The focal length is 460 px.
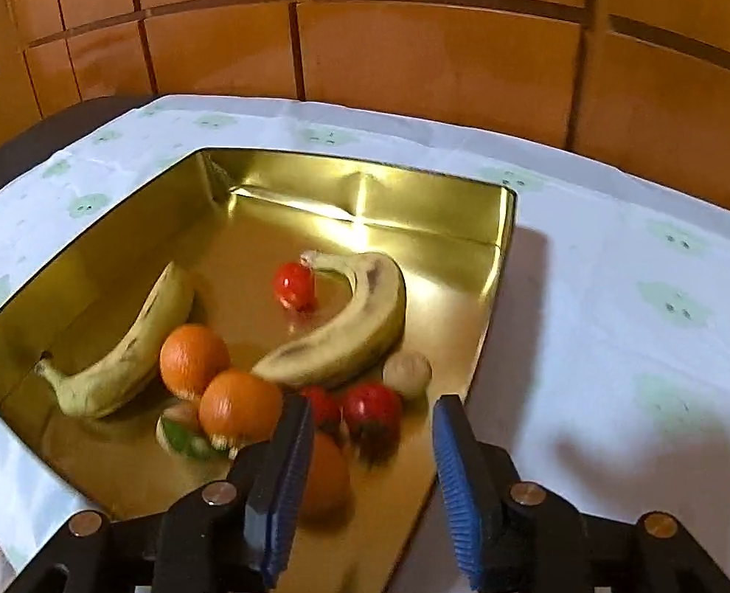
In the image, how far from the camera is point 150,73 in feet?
2.44

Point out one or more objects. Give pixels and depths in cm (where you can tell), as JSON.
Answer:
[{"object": "gold metal tray", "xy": [492, 279]}, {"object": "small brown kiwi", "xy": [408, 373], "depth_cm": 22.2}]

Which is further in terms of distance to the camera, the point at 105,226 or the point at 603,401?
the point at 105,226

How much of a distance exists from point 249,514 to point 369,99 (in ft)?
1.86

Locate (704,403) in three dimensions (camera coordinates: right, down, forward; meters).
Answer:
(0.212, 0.069, 0.220)

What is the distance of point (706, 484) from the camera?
0.18 m

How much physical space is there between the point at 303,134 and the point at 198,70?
35.3 cm

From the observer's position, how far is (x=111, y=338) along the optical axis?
0.28 metres

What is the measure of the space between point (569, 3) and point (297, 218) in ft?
1.14

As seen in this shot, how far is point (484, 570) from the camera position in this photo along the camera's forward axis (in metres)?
0.07

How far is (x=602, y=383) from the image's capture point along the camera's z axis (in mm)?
239

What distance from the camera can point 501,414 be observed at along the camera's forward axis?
0.750 feet

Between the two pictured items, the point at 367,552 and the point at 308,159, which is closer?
the point at 367,552

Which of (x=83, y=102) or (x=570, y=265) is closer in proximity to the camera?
(x=570, y=265)

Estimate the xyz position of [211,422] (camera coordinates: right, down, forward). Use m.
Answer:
(-0.069, 0.057, 0.191)

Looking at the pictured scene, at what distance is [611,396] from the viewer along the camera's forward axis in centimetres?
23.2

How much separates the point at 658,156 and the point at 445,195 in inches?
11.37

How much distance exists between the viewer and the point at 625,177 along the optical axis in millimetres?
408
